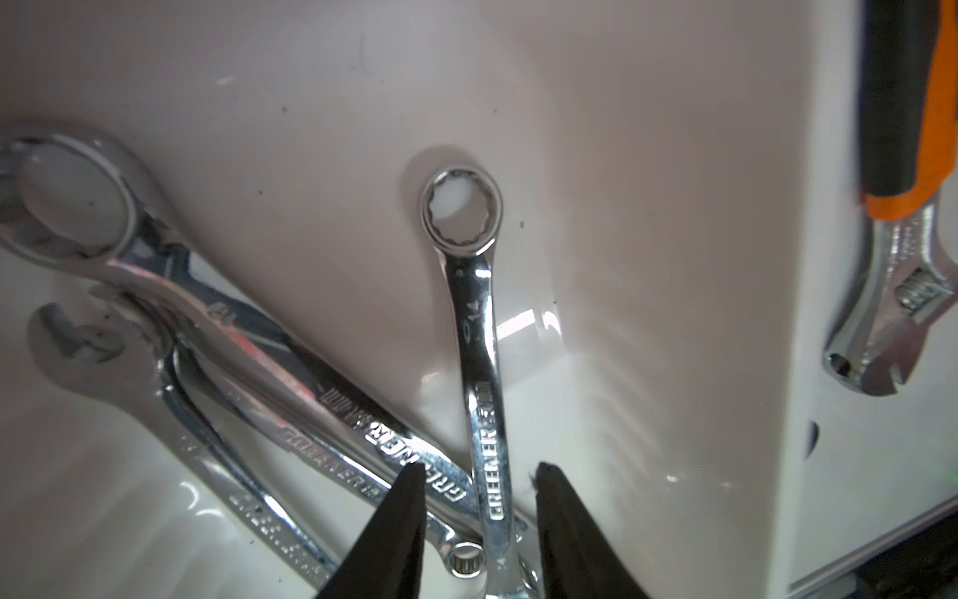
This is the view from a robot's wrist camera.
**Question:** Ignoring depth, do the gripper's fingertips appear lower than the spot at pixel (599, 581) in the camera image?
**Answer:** no

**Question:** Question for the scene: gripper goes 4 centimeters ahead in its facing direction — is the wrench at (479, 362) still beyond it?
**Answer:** no

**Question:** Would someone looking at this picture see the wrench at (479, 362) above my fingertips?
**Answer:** yes

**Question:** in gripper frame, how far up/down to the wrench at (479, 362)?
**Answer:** up 2.3 centimeters

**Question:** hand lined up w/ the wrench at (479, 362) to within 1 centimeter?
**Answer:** no

